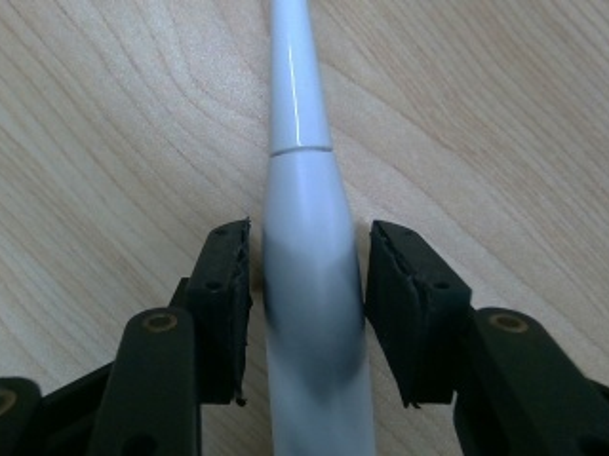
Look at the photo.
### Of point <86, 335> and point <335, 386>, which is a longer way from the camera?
point <86, 335>

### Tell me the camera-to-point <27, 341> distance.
109 mm

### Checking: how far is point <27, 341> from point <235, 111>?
86 mm

